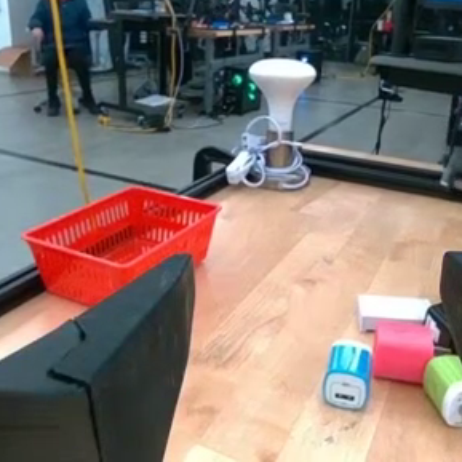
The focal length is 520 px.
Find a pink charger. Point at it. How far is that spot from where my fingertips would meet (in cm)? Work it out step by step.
Where the fingertips would meet: pixel (316, 270), depth: about 11.0 cm
Pink charger: pixel (403, 341), depth: about 37.1 cm
Ahead = object depth - fingertip depth = 37.1 - 11.0 = 26.1 cm
Right of the fingertips: about 8.7 cm
Down from the fingertips: about 9.7 cm
Distance = sqrt(ahead^2 + right^2 + down^2) = sqrt(26.1^2 + 8.7^2 + 9.7^2) = 29.2 cm
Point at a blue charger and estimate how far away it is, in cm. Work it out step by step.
Pixel: (350, 363)
Edges: (343, 406), (352, 341)
Apparent span = sqrt((352 - 343)^2 + (406 - 341)^2) = 66 px
True span: about 4.5 cm
Depth = focal length * true span / apparent span = 520 * 4.5 / 66 = 35.5 cm
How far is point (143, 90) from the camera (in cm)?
491.9
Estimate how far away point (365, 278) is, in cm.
50.7
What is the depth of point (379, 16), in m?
5.478
